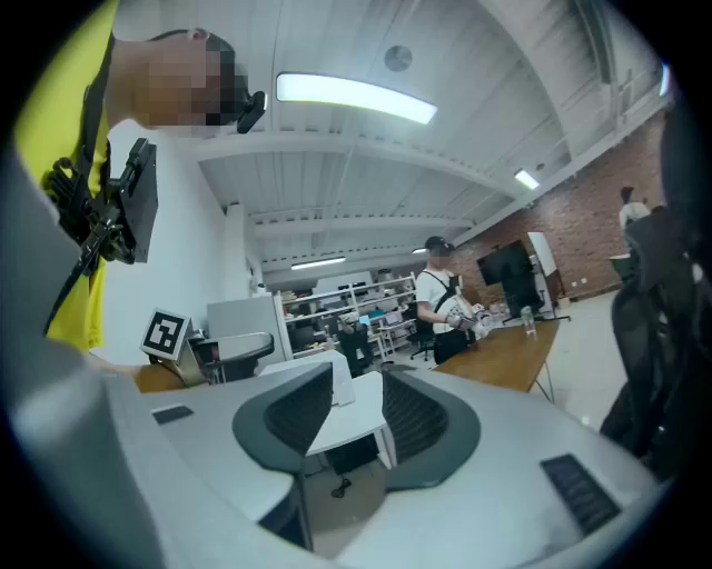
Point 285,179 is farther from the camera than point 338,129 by 0.47 metres.
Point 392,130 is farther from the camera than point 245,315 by 0.34 metres.
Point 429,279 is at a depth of 1.34 metres.
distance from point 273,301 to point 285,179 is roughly 1.56 metres
